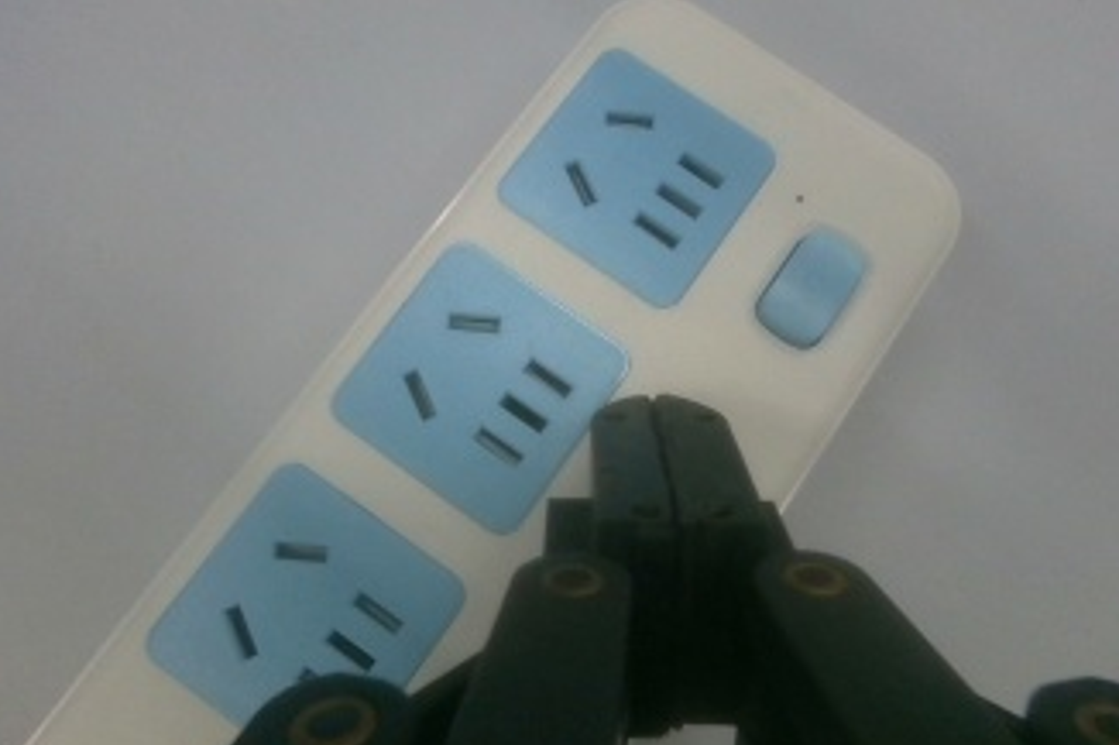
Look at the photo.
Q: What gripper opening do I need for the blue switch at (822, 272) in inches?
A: 0.4 in
